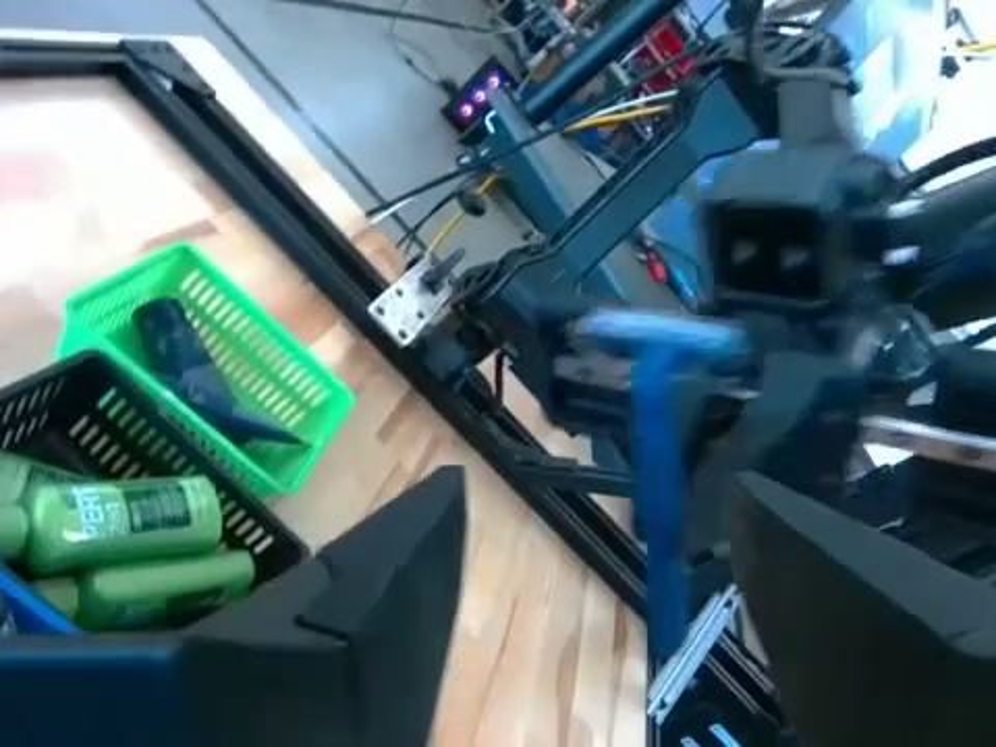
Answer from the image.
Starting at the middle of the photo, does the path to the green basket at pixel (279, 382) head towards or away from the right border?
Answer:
away from
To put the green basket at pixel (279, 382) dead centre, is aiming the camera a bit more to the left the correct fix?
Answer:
yes
